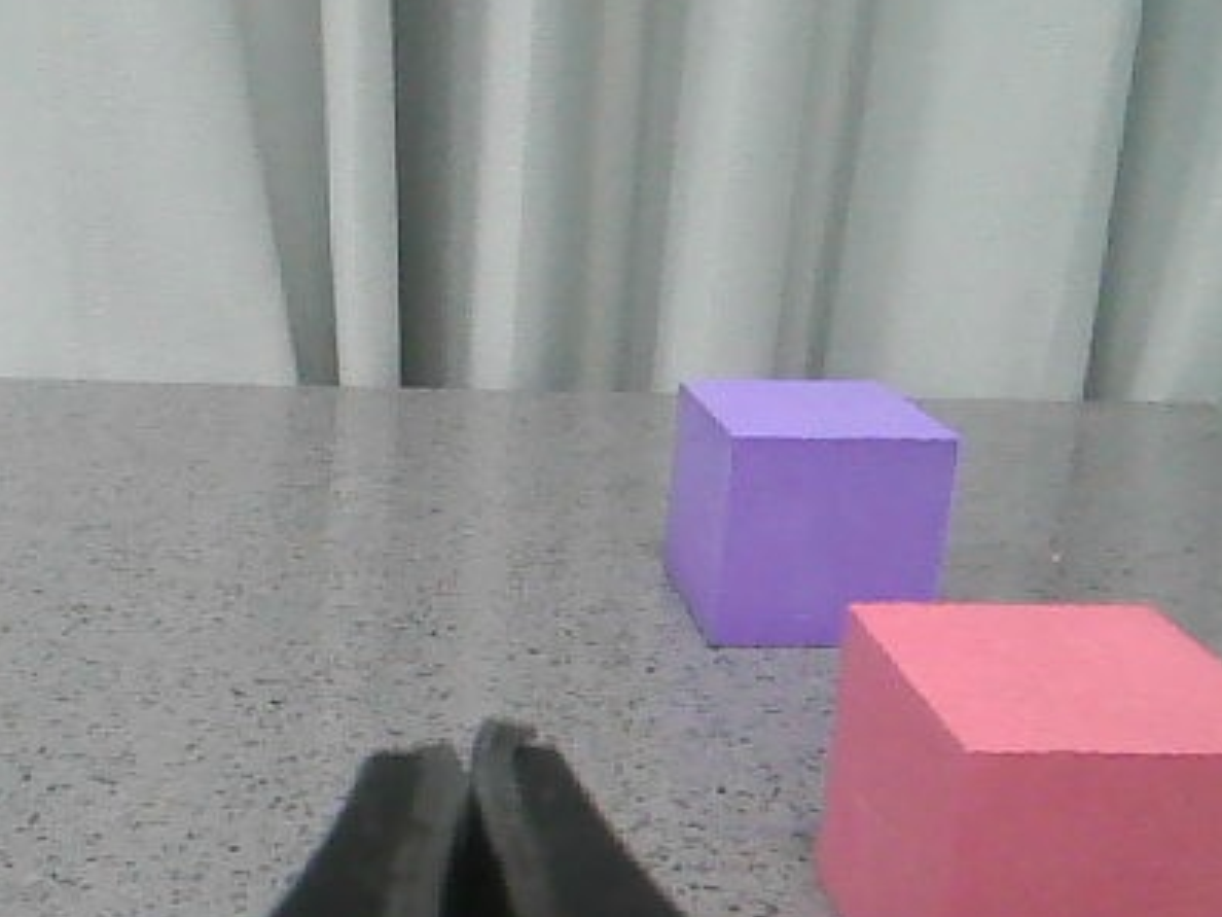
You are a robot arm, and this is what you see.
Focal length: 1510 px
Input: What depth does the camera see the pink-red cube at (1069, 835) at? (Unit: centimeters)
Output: 23.9
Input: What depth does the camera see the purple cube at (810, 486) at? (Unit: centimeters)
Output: 39.7
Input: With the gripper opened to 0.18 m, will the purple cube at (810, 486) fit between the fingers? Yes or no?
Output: yes
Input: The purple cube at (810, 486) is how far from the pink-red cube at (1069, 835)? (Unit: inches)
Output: 6.6
